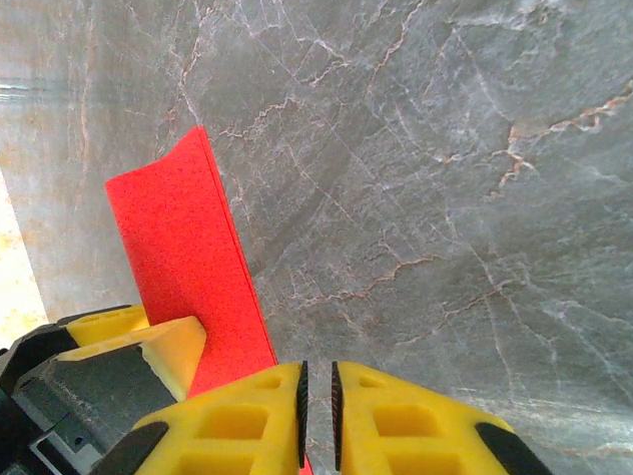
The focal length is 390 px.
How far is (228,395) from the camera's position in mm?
73

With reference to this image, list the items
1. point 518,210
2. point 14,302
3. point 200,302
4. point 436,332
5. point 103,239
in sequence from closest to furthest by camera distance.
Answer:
point 518,210 → point 436,332 → point 200,302 → point 103,239 → point 14,302

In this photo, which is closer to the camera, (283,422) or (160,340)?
(283,422)

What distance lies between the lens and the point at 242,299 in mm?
181

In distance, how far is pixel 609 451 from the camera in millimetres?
86

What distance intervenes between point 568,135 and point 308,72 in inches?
3.01

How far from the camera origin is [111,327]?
22.3cm

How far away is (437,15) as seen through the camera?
9.1 cm

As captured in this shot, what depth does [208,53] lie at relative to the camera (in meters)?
0.158

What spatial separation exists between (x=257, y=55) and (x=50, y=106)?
0.297m

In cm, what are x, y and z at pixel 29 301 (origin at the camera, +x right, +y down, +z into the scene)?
(-49.6, 11.0, 67.4)

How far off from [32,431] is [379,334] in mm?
148

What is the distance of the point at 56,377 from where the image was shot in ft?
0.511

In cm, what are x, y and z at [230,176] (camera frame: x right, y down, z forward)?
(-3.6, -2.6, 16.6)

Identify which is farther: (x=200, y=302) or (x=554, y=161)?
(x=200, y=302)

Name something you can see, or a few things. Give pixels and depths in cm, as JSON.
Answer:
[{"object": "bench", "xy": [446, 196], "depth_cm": 10.0}]

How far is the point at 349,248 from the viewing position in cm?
12.7

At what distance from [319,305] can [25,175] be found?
51.7 centimetres
